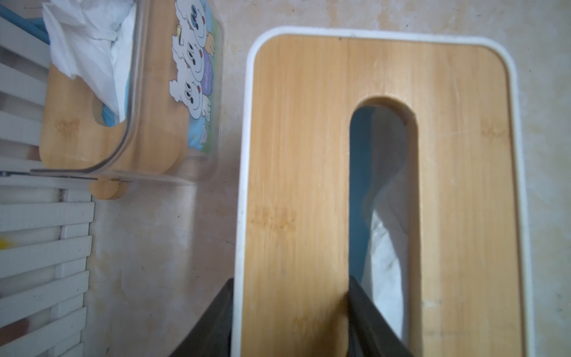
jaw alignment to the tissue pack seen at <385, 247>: right 4.2 cm, up 2.3 cm
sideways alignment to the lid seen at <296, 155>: right 0.3 cm
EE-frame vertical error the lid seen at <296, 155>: up 5.8 cm
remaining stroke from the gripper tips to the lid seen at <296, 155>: 1.6 cm
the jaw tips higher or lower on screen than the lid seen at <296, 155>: lower
